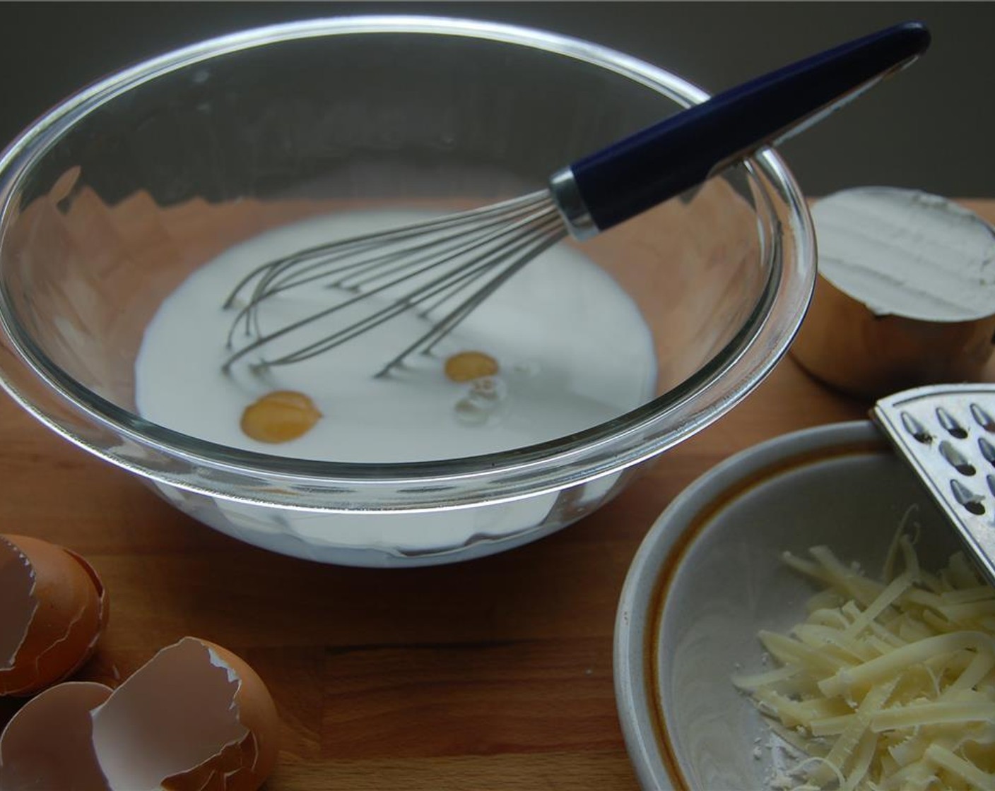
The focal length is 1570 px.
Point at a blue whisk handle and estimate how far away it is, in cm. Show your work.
Pixel: (726, 129)
Edges: (562, 210), (926, 31)
Size in the image = √((926 - 562)² + (210 - 31)²) = 406 px
Physical size ≈ 10.9 cm
Depth = focal length · physical size / size in the image = 1570 · 10.9 / 406 = 42.2 cm
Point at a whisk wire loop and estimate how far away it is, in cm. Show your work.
Pixel: (399, 267)
Edges: (229, 330), (560, 222)
Size in the image = √((560 - 229)² + (330 - 222)²) = 348 px
Physical size ≈ 11.1 cm
Depth = focal length · physical size / size in the image = 1570 · 11.1 / 348 = 50.1 cm
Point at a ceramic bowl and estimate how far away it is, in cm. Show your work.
Pixel: (746, 592)
Edges: (633, 762), (868, 422)
Size in the image = √((868 - 633)² + (762 - 422)²) = 413 px
Physical size ≈ 11.3 cm
Depth = focal length · physical size / size in the image = 1570 · 11.3 / 413 = 43.0 cm
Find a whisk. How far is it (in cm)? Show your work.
Pixel: (556, 211)
Edges: (223, 365), (924, 42)
Size in the image = √((924 - 223)² + (365 - 42)²) = 772 px
Physical size ≈ 22.5 cm
Depth = focal length · physical size / size in the image = 1570 · 22.5 / 772 = 45.8 cm
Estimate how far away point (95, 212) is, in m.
0.492
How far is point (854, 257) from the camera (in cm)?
50.0
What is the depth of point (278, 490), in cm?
37.9
